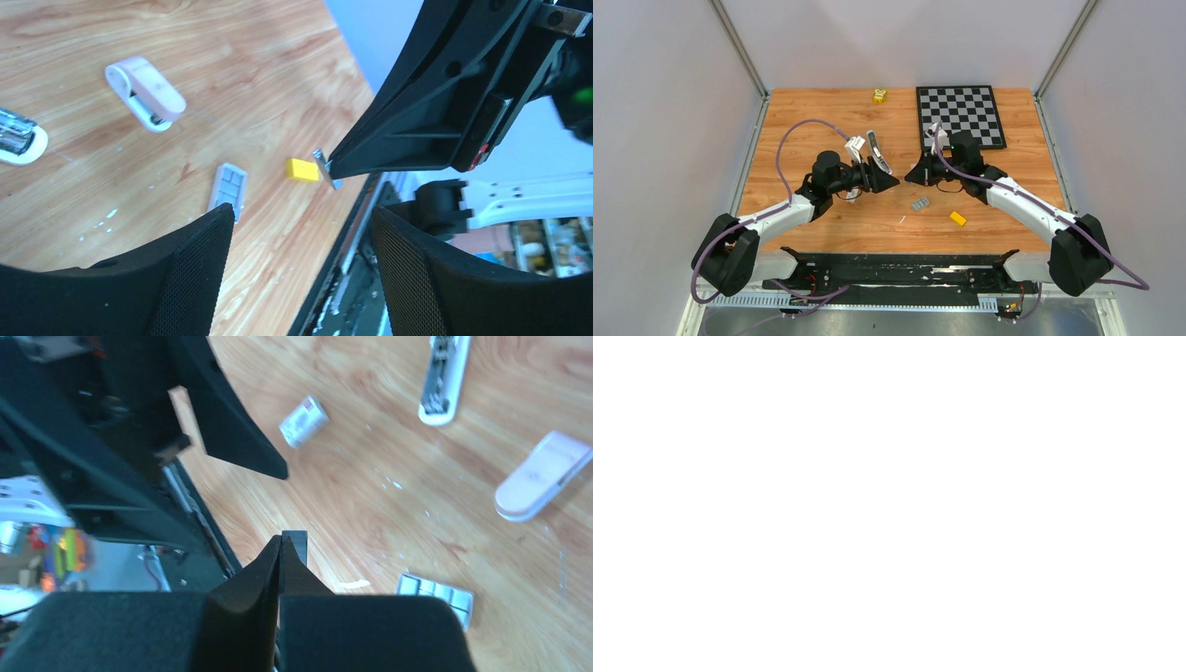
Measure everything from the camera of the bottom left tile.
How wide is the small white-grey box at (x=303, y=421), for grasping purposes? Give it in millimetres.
Maybe 37 millimeters.

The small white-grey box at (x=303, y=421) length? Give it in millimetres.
Roughly 57 millimeters.

